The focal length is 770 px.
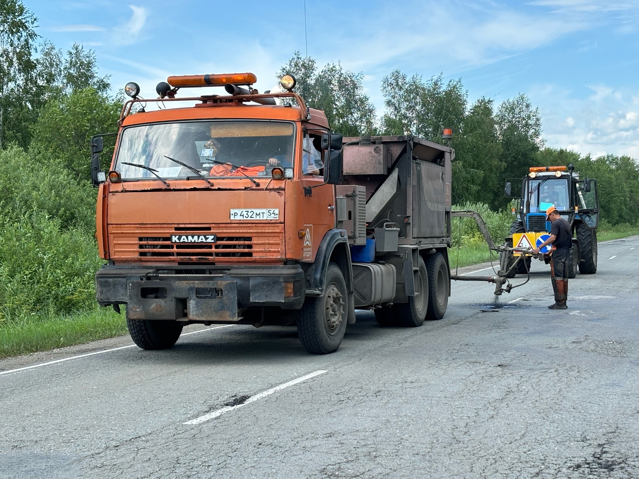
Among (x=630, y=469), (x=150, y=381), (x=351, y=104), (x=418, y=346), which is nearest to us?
(x=630, y=469)

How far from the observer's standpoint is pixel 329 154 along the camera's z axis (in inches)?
347

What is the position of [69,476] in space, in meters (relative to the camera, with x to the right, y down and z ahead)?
(-1.52, 1.44, 4.66)

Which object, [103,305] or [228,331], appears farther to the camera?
[228,331]

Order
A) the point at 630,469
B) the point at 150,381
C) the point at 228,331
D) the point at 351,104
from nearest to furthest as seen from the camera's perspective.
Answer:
the point at 630,469, the point at 150,381, the point at 228,331, the point at 351,104

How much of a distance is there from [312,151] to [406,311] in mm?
3914

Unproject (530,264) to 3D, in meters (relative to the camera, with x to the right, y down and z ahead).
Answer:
(6.11, 0.71, 22.30)

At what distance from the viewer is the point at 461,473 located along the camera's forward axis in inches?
183

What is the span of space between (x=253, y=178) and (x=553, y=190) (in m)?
17.0

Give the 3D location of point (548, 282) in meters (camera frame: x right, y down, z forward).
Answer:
(6.02, 1.13, 20.25)

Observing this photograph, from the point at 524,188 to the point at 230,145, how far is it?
16812 mm

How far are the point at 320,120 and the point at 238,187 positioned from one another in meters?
1.69

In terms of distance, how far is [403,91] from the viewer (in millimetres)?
64125

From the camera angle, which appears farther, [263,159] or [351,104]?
[351,104]

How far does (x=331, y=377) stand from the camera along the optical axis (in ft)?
25.0

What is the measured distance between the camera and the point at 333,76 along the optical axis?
59.8 m

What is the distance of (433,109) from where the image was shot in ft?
207

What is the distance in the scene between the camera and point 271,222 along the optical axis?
26.7 feet

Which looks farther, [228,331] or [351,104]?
[351,104]

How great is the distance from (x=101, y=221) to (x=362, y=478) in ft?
16.9

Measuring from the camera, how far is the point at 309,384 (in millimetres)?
7289

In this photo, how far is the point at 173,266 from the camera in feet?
27.7

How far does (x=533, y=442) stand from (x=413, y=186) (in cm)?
700
